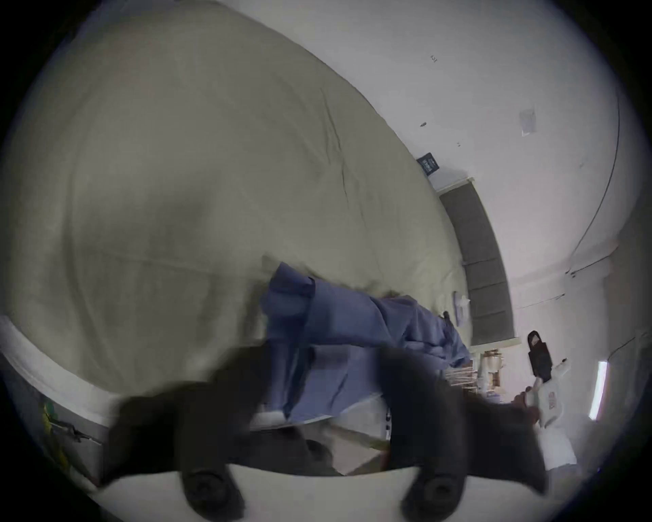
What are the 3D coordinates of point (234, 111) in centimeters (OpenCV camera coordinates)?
(-11.2, -18.3, 17.1)

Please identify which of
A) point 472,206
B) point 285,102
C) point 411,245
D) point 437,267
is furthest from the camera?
point 472,206

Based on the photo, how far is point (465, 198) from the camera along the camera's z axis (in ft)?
3.67

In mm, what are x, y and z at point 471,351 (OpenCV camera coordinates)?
(810, 498, 799)

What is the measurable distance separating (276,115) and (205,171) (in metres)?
0.16

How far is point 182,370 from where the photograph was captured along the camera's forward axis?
94 mm

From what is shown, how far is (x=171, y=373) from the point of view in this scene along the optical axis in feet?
0.29

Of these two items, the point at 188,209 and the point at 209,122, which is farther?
the point at 209,122

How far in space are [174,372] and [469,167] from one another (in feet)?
5.68

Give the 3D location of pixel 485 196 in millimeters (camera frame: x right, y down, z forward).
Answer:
(1434, -594, 1286)

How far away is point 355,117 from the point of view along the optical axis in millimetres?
463

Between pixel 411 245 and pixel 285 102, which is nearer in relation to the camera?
pixel 285 102

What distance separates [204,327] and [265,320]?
0.05 meters

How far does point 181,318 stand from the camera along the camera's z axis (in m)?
0.11

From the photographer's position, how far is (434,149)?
1.03 meters

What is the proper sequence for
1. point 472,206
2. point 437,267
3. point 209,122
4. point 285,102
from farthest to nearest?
point 472,206 → point 437,267 → point 285,102 → point 209,122

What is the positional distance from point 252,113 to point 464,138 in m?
1.37

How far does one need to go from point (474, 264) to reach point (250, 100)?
1.28m

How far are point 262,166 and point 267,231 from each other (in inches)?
3.02

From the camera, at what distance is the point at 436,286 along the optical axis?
53.6cm

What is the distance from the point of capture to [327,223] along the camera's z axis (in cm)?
23.3

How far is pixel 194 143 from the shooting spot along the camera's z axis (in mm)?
133
